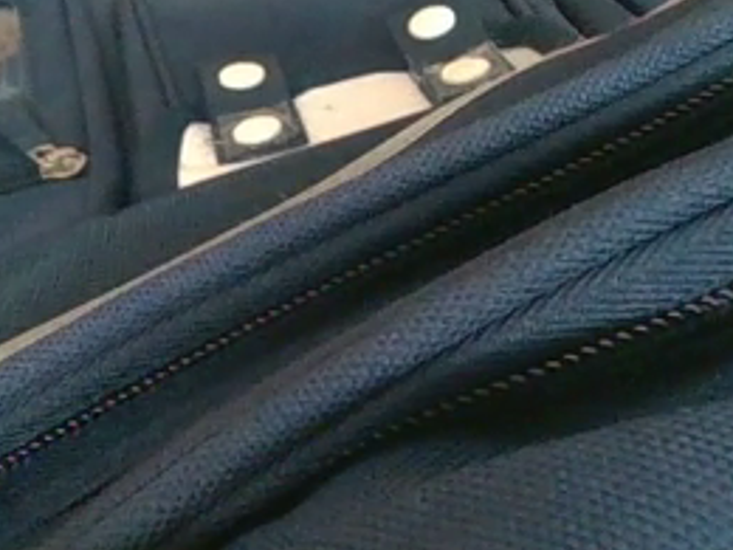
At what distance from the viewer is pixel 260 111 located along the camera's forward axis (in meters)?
0.34

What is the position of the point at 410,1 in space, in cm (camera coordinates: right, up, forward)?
(1.4, 9.1, 37.6)

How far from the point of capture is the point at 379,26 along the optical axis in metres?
0.37

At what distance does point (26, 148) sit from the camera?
338mm

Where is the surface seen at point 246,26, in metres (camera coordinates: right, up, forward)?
(-0.041, 0.084, 0.373)

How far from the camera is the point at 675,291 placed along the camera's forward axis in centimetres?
10.8

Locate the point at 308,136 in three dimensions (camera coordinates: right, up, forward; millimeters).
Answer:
(-18, 42, 337)

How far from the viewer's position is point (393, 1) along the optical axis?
377mm

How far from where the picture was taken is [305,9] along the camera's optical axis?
378 millimetres

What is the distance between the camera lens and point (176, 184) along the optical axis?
12.87 inches

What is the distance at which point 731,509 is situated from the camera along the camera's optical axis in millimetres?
74

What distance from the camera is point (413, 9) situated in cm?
37.3
